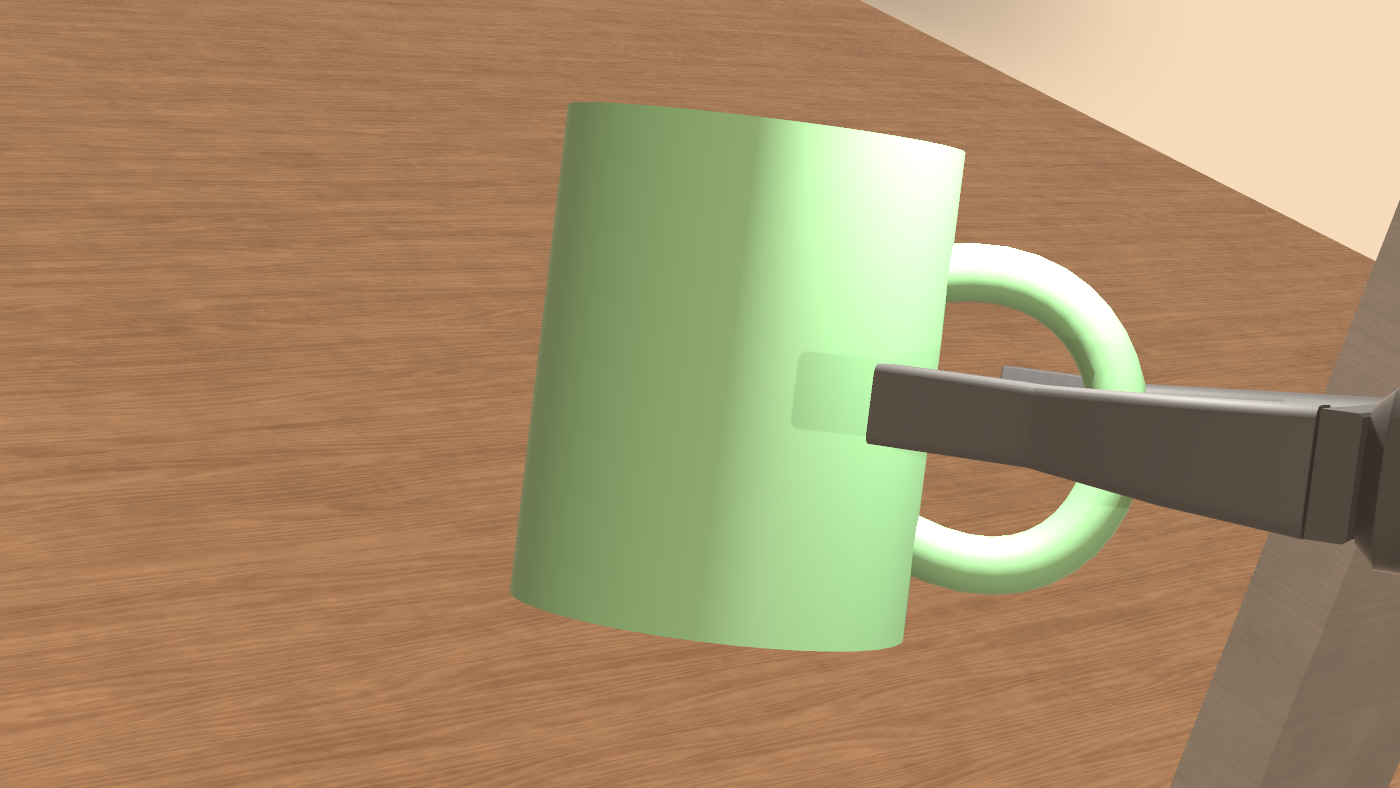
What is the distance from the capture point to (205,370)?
297.0 centimetres

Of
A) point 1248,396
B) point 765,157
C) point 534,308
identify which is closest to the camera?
point 765,157

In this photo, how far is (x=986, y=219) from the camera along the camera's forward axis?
4451mm

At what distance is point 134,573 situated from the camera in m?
2.485

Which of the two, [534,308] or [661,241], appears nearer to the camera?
[661,241]

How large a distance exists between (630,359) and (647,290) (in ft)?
0.037

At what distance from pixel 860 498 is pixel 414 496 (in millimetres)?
2421

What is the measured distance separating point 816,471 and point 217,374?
262.0cm

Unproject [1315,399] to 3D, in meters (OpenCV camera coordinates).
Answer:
(0.108, 0.001, 0.456)

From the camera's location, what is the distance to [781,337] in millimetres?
409

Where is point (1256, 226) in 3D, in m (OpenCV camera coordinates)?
(1.057, -0.318, 4.920)

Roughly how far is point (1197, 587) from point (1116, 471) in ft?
9.462

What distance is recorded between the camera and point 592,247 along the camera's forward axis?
42.0cm

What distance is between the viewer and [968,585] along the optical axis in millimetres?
438

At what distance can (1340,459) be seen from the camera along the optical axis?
1.128 ft

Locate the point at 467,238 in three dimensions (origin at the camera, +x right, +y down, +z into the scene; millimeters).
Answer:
(-326, -218, 3632)

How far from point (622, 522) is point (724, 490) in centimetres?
1.8

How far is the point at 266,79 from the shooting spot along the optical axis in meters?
4.062

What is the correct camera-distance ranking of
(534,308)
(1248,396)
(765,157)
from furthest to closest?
1. (534,308)
2. (1248,396)
3. (765,157)

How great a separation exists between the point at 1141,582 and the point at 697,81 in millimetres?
1896

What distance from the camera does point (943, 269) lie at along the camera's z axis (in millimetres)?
430

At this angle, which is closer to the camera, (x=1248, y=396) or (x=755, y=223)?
(x=755, y=223)

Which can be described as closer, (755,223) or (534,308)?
(755,223)
